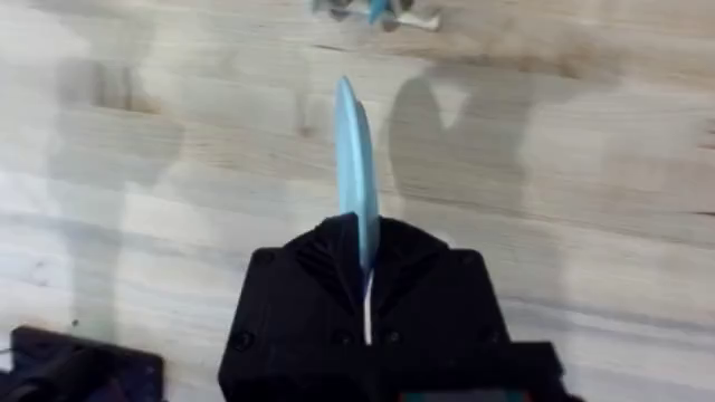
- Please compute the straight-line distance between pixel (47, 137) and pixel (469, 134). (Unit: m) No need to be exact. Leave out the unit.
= 0.47
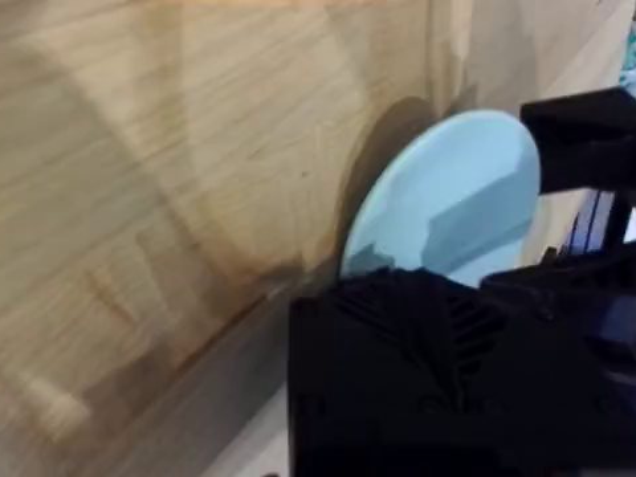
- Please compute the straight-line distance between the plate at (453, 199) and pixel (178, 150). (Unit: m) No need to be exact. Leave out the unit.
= 0.13
